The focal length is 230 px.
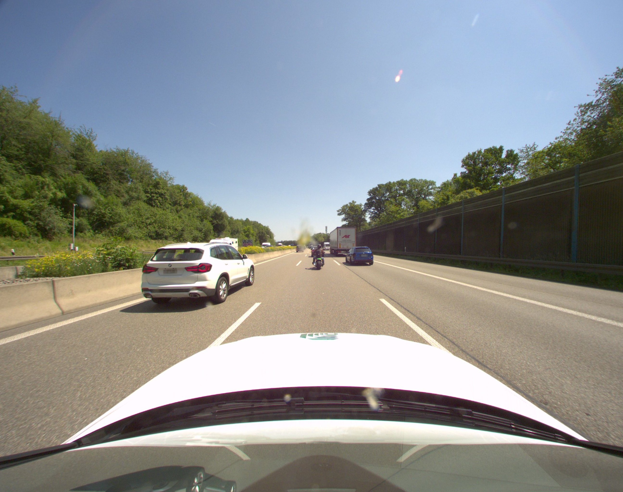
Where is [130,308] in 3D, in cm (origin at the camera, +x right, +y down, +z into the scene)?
(-418, 143, 526)

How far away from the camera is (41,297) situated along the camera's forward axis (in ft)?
16.9

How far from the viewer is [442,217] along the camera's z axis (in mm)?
21670

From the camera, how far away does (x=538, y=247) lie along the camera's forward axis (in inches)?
481

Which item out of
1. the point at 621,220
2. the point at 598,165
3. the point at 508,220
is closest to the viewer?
the point at 621,220

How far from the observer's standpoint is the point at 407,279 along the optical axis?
10313 millimetres

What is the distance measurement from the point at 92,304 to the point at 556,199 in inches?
735

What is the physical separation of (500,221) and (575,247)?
448cm

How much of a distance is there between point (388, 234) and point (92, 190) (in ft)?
147

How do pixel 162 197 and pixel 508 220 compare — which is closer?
pixel 508 220

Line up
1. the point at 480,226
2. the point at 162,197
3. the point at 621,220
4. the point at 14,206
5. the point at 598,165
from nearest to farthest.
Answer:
the point at 621,220 < the point at 598,165 < the point at 480,226 < the point at 14,206 < the point at 162,197

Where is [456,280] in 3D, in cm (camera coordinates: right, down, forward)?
(586, 148, 974)

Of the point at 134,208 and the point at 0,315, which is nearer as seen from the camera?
the point at 0,315

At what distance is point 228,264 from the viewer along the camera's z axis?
7.03m

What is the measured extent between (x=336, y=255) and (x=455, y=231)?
1691 centimetres

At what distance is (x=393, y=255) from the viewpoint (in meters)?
31.1

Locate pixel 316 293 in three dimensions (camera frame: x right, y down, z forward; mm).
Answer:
(17, 1549, 7492)

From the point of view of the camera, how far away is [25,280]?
5852 millimetres

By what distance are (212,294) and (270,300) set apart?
5.11 feet

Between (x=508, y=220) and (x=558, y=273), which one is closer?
(x=558, y=273)

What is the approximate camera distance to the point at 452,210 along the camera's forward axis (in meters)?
20.1

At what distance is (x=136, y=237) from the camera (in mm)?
41727

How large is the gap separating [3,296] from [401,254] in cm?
2951
